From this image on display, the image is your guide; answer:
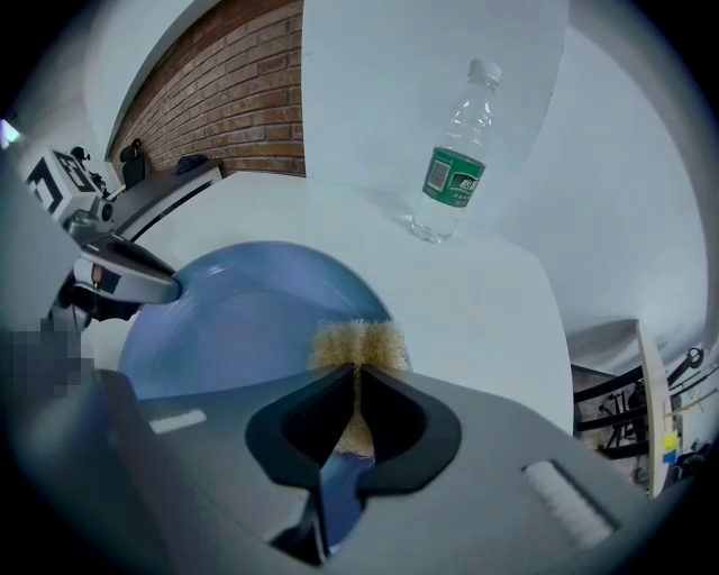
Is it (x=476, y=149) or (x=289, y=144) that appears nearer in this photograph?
(x=476, y=149)

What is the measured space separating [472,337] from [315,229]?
0.778 ft

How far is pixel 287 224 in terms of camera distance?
9.38 inches

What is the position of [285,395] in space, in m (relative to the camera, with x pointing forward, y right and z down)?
(0.061, -0.031, 0.049)

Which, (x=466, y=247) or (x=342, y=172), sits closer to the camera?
(x=466, y=247)

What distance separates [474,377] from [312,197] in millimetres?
354

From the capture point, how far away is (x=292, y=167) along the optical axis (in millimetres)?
522

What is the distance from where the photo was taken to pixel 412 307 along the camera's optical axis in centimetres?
16.8

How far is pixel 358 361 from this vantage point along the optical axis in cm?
11.2

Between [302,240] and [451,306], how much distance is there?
0.653 ft

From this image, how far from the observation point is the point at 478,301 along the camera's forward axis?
177 mm

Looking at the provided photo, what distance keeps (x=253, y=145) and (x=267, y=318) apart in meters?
0.728

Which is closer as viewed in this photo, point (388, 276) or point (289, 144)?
point (388, 276)

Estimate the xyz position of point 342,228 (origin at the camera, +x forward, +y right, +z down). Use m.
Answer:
(0.238, -0.025, -0.078)

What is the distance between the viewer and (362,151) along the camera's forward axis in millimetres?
269

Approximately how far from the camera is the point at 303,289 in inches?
6.15

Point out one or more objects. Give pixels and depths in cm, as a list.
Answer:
- sponge [357, 340]: 11.8 cm
- plate [242, 316]: 14.2 cm
- bottle [455, 158]: 14.2 cm

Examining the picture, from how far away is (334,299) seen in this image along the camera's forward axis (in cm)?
15.0
